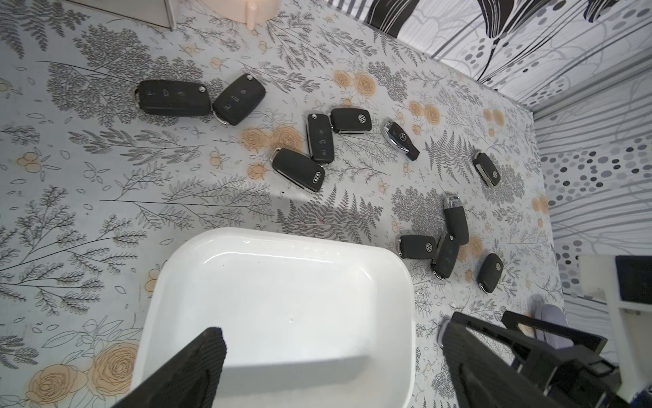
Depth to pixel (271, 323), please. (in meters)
0.250m

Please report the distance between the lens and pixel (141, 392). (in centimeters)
6.2cm

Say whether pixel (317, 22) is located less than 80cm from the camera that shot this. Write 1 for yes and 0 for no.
1

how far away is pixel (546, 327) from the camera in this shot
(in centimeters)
24.6cm

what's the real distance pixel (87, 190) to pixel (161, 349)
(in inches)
6.0in

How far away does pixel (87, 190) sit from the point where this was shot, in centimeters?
21.3cm

